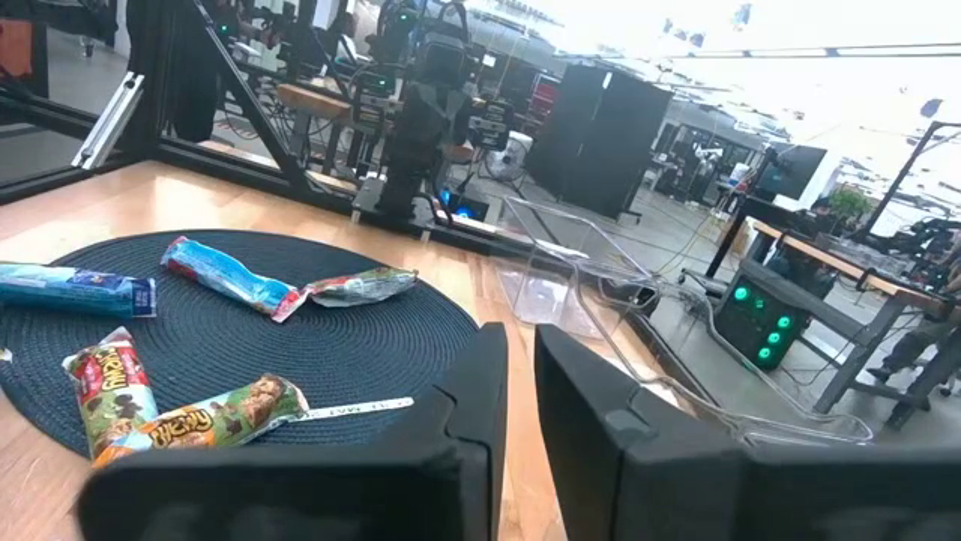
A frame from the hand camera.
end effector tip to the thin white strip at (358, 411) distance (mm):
274
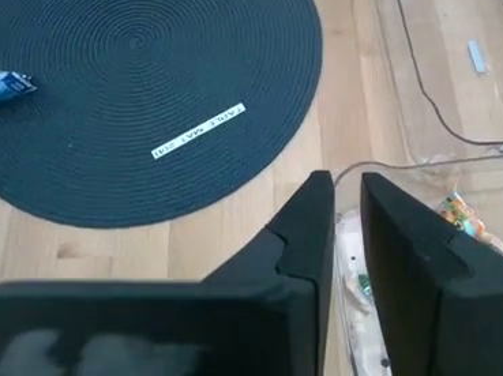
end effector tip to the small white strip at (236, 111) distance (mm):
335
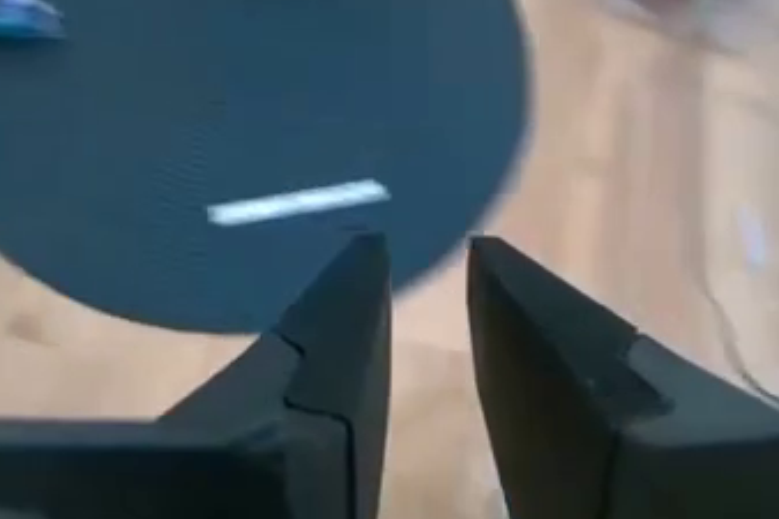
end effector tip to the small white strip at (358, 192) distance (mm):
328
